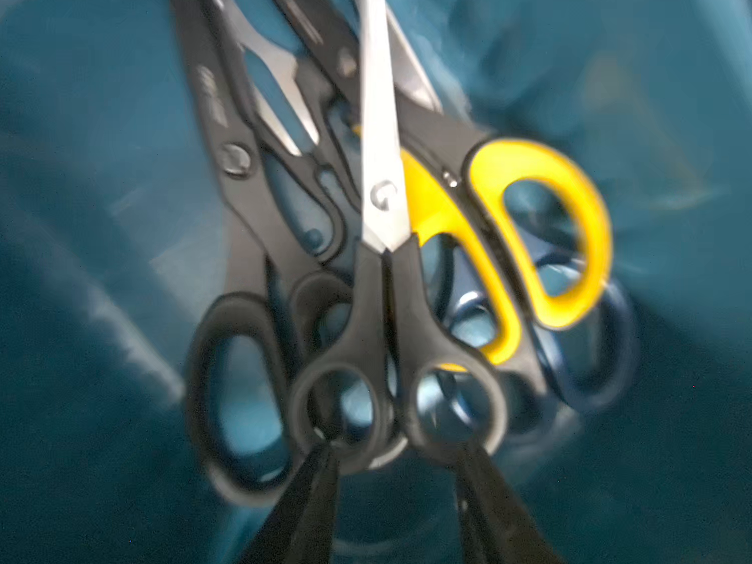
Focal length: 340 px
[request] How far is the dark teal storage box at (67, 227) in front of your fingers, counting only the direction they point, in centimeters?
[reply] 3.0 centimeters
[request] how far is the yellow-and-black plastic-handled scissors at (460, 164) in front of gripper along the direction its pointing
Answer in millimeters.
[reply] 31 millimeters
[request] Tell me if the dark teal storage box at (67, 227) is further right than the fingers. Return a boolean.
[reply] False
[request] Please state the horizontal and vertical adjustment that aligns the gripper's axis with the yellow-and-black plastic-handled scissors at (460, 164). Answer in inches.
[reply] 0.7 inches right; 2.8 inches up
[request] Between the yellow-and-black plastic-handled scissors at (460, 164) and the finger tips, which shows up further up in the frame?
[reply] The yellow-and-black plastic-handled scissors at (460, 164)
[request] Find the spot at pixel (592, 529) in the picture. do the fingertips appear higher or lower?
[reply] Higher
